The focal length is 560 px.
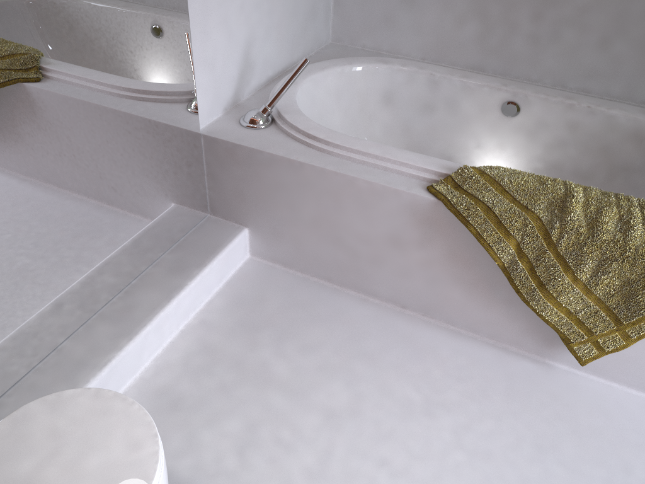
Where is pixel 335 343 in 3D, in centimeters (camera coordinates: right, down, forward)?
(4, 31, 173)

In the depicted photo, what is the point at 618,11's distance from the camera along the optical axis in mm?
2034

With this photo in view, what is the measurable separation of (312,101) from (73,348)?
126 centimetres

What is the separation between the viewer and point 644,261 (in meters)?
1.39

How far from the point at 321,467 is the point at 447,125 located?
1.50m

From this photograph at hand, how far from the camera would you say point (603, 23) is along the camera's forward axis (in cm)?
208

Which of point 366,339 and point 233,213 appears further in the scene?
point 233,213

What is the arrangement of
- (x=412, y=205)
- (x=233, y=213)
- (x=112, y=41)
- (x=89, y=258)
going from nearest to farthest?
(x=112, y=41) → (x=89, y=258) → (x=412, y=205) → (x=233, y=213)

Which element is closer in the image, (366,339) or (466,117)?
(366,339)

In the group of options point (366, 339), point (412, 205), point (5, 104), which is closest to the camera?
point (5, 104)

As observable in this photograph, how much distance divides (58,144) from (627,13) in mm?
1965

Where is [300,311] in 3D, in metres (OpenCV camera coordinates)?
(-0.07, 0.23, 1.84)

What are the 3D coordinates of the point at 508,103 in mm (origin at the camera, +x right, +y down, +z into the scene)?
(725, -543, 2183)

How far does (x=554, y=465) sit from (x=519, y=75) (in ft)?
5.07

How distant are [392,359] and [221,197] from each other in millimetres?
800

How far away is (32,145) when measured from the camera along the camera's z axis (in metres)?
1.24

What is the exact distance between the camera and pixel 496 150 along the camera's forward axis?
2300mm

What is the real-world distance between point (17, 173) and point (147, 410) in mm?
699

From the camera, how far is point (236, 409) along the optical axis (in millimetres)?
1525

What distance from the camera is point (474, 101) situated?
7.36 ft

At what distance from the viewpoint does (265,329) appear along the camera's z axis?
1.76 meters

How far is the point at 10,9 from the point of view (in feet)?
3.59

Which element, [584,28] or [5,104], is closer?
[5,104]
